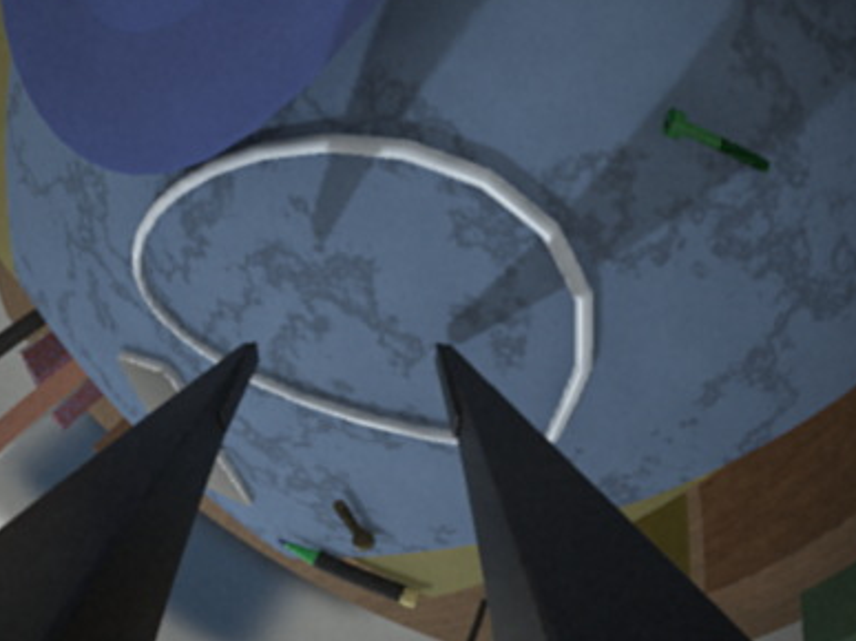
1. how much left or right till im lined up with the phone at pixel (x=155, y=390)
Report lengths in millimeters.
Left by 141 mm.
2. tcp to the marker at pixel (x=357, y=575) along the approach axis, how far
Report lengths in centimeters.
6.0 cm.
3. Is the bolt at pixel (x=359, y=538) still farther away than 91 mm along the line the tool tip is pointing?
No.
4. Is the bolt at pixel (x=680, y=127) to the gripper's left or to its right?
Right.
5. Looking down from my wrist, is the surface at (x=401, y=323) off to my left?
No.
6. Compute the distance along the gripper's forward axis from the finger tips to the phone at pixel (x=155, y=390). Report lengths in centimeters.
8.9 cm.
